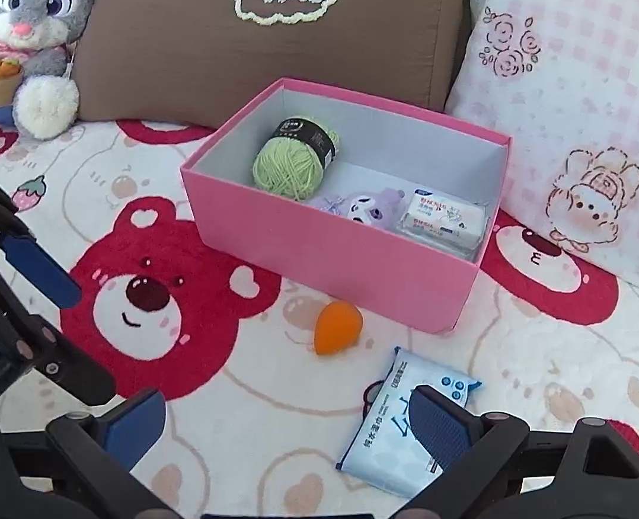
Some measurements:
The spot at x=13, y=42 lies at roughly 54 centimeters from the camera.
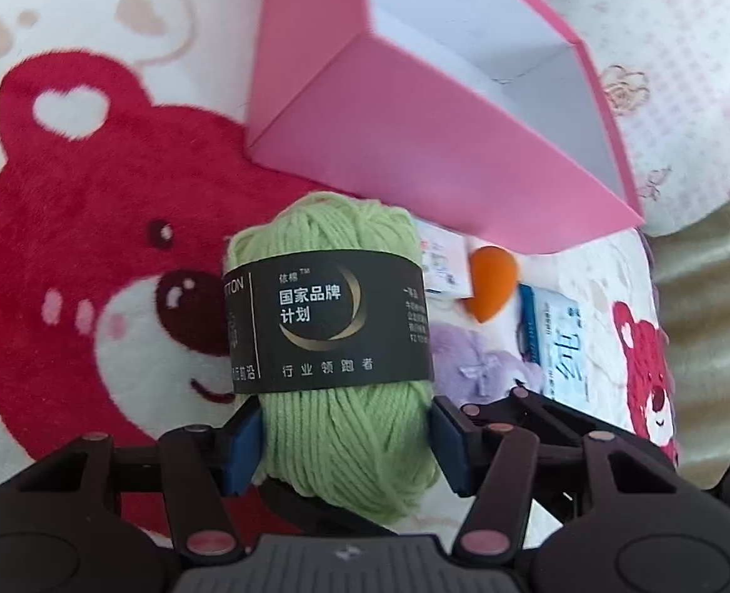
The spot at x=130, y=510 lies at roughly 15 centimeters from the camera.
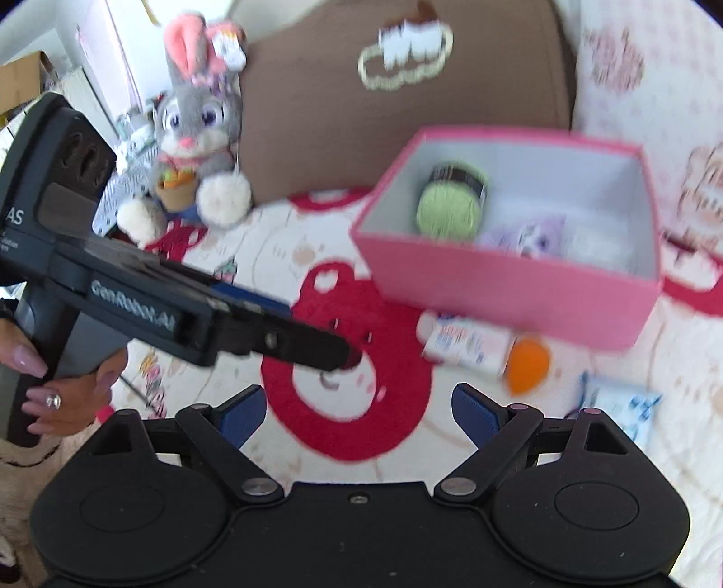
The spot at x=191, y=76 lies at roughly 50 centimeters from the camera.
